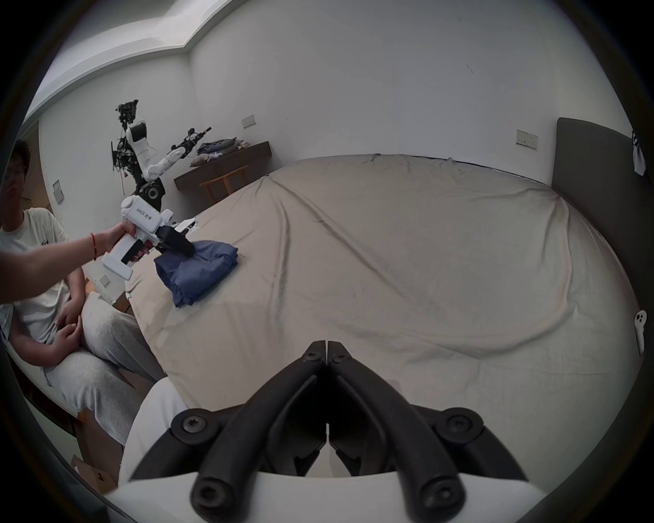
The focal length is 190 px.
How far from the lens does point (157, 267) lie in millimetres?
347

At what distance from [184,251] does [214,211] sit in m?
0.54

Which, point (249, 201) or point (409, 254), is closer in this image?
point (409, 254)

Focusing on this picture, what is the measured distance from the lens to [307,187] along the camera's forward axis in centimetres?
79.3

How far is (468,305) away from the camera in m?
0.24

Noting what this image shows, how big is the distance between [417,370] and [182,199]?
240.5 centimetres

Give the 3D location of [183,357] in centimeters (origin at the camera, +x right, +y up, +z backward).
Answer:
(-24.9, -16.5, -24.6)

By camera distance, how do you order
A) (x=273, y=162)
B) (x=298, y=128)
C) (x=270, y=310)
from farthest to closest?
(x=273, y=162), (x=298, y=128), (x=270, y=310)

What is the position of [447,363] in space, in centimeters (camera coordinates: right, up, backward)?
(14.6, -12.3, -18.4)

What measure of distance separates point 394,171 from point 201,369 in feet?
3.25

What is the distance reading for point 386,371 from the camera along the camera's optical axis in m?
0.20

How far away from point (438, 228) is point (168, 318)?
0.66m

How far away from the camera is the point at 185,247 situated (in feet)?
1.25

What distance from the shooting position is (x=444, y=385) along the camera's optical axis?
0.17 metres

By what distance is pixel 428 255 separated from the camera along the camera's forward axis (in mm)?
341

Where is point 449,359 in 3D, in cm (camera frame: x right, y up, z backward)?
(15.0, -11.9, -18.7)

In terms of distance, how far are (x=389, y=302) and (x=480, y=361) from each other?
0.16 metres

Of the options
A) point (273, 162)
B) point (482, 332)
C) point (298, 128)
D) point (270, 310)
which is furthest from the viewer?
point (273, 162)

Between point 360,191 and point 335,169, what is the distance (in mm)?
438

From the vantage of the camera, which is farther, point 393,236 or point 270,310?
point 393,236

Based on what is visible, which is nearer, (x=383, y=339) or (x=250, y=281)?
(x=383, y=339)

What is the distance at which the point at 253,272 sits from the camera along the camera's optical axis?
0.40 meters

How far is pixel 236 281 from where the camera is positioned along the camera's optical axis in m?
0.38
